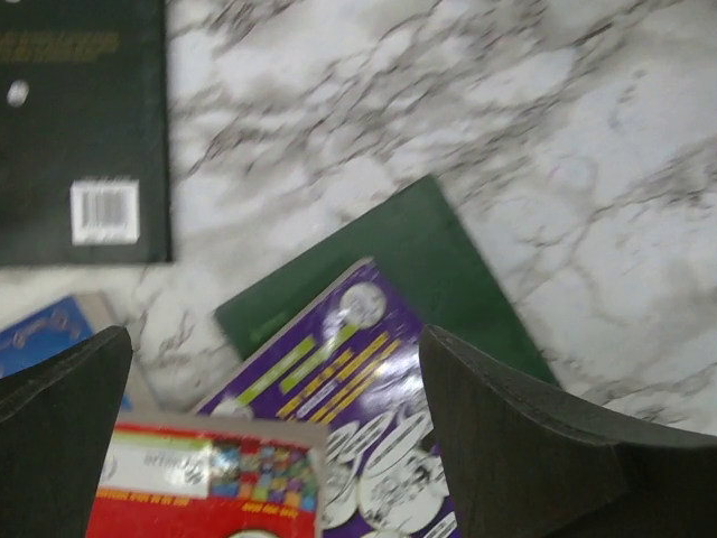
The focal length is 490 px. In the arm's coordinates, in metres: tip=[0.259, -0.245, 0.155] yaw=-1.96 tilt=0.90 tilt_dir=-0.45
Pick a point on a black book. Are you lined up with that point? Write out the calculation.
Black book: at (24, 81)
Spot straight below the gripper: (266, 314)
Error right in the image ≈ -0.131 m
Error up in the image ≈ 0.127 m
Image right, in the arm's axes = (cos(yaw), sin(yaw)) = (cos(-1.96), sin(-1.96)) = (-0.379, -0.925)
Image up, in the arm's axes = (-sin(yaw), cos(yaw)) = (0.925, -0.379)
Move = error right × image right + error up × image up = -0.131 × (-0.379, -0.925) + 0.127 × (0.925, -0.379) = (0.167, 0.073) m
Goal = tip + move = (0.259, -0.245) + (0.167, 0.073) = (0.426, -0.172) m
Distance to move = √(0.167² + 0.073²) = 0.182 m
Lined up (within 0.02 m)? 0.182 ≥ 0.02, so no
